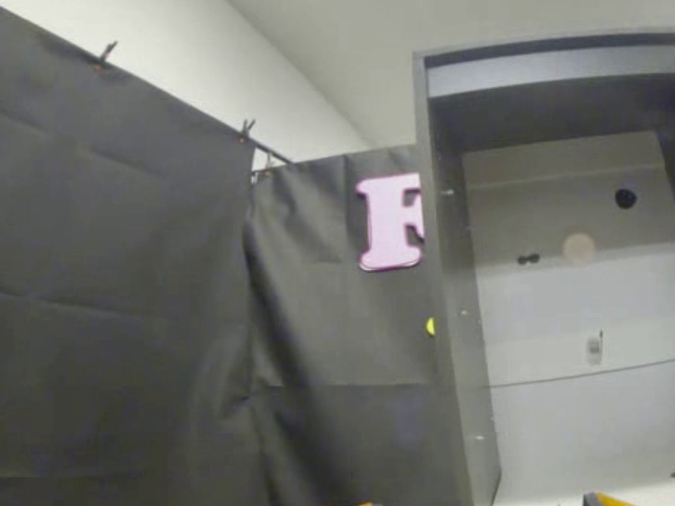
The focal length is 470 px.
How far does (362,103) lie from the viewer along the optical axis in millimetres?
2918

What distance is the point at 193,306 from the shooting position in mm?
1127

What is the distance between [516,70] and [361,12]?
6.866 feet

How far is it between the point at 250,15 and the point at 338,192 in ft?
5.469

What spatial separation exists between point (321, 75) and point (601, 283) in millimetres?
2541

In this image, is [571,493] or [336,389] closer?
[571,493]

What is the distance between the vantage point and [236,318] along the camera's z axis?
3.986ft

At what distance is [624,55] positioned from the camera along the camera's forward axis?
46.3 cm

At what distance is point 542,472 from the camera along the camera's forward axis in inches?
23.00

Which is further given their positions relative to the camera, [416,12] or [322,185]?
[416,12]

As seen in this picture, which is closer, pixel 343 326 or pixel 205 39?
pixel 343 326

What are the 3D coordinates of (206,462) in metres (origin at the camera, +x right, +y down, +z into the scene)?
(-0.348, 0.538, 0.957)

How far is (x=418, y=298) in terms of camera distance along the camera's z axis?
45.84 inches

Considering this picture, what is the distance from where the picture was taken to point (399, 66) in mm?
2579

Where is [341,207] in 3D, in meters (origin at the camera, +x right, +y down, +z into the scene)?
(0.007, -0.151, 1.359)

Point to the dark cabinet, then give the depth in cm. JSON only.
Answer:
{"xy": [446, 318], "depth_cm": 44.5}

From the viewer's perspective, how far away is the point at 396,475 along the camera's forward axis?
961 mm

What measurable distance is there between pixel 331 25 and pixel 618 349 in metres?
2.441
